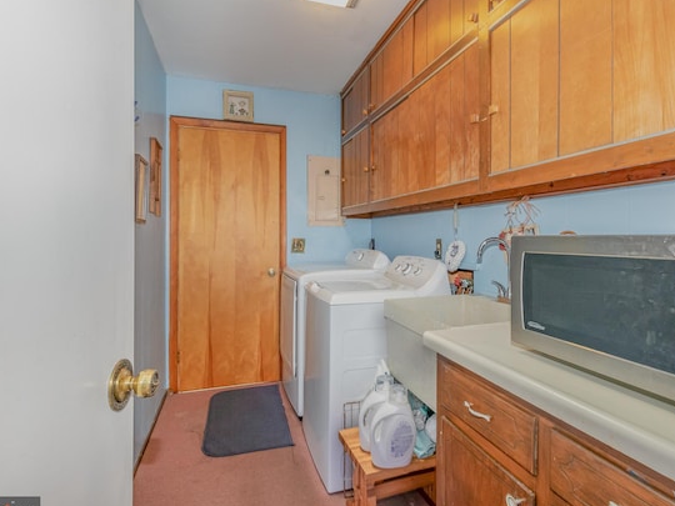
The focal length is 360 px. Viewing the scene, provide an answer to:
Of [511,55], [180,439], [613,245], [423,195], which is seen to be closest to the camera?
[613,245]

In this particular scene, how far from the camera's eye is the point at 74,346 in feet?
1.66

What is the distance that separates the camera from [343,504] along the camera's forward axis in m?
1.68

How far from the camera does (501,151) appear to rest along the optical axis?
4.10 ft

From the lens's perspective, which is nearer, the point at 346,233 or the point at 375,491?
the point at 375,491

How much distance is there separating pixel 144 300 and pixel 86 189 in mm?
1925

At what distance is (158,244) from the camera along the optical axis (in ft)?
8.65

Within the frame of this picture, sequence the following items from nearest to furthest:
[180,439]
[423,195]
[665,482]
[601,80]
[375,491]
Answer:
1. [665,482]
2. [601,80]
3. [375,491]
4. [423,195]
5. [180,439]

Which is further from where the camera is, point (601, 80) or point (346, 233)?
point (346, 233)

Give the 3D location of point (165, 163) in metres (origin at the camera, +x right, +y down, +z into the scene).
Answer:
(-1.31, -0.69, 2.84)

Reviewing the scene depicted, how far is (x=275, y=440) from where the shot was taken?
2230mm

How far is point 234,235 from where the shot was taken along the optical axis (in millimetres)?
3035

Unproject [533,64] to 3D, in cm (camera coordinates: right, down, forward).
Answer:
(61, -59, 111)

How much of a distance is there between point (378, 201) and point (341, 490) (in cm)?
161

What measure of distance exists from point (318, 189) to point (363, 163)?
27.8 inches

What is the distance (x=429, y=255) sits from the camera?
89.9 inches

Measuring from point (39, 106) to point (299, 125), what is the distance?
9.45ft

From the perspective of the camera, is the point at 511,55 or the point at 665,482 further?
the point at 511,55

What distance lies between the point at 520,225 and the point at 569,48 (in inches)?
29.4

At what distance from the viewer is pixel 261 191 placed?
3.09m

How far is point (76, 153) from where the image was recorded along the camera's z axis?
1.69 ft

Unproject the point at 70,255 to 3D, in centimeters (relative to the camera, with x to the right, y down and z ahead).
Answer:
(-35, 0, 50)

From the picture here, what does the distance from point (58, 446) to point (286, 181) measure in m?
2.80
